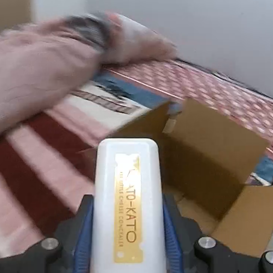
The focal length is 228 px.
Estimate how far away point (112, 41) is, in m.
0.752
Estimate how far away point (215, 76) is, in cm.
82.1
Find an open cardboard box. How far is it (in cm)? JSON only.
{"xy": [207, 164], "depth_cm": 34.0}
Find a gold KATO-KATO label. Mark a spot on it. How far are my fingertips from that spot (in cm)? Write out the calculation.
Where the fingertips would meet: at (128, 200), depth ≈ 13.1 cm
Gold KATO-KATO label: at (127, 212), depth ≈ 10.7 cm
Forward = object depth - fingertip depth = 10.7 - 13.1 = -2.4 cm
Right of the fingertips ≈ 0.0 cm
Down from the fingertips ≈ 0.0 cm
Total distance = √(forward² + right² + down²) = √((-2.4)² + 0.0² + 0.0²) = 2.4 cm
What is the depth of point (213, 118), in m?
0.328
